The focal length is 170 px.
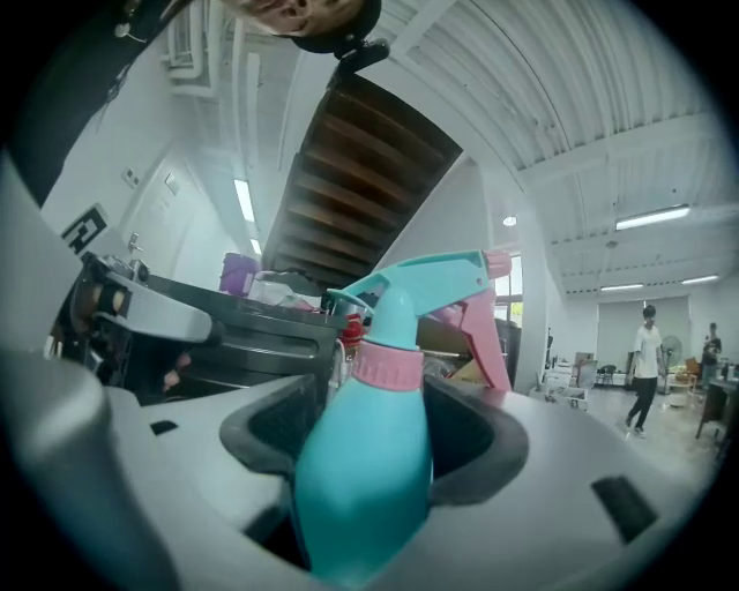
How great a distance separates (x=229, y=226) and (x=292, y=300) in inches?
144.51

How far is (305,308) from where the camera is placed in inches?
24.91

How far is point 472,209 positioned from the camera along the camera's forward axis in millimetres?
1212

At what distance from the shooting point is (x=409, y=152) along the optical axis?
1302mm

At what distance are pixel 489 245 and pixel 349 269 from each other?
5.230 ft

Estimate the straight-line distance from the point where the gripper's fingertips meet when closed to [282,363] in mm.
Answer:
335

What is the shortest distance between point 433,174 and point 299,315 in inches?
70.13

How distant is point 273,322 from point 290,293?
229mm

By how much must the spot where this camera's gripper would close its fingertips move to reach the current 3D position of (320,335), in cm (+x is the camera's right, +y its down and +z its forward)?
(-11.5, 4.9, 30.4)

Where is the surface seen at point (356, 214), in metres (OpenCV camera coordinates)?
(-0.148, -0.828, 1.723)

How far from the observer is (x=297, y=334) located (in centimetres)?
38.2

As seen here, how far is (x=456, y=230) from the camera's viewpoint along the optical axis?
4.331 ft

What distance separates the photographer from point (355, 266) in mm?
2253

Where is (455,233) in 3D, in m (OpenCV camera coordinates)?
(0.707, -0.496, 1.324)

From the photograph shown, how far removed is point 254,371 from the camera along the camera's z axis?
1.077 ft

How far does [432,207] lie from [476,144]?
698mm

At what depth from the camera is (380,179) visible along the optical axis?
1.453 m

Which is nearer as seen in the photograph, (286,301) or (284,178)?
(286,301)

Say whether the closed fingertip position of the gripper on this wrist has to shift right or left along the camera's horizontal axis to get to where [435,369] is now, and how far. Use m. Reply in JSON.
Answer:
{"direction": "right", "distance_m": 0.249}

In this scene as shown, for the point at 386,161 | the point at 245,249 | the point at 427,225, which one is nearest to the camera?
the point at 386,161

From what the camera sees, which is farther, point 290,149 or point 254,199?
point 254,199

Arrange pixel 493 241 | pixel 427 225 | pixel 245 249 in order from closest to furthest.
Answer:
1. pixel 493 241
2. pixel 427 225
3. pixel 245 249

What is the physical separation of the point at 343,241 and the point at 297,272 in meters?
0.980

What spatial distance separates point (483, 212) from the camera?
1134 mm

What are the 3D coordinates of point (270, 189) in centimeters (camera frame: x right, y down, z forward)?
(-132.3, -137.7, 193.4)

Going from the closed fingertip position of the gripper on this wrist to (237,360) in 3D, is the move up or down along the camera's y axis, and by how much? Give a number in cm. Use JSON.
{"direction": "down", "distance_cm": 9.3}

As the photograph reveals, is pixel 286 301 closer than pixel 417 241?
Yes
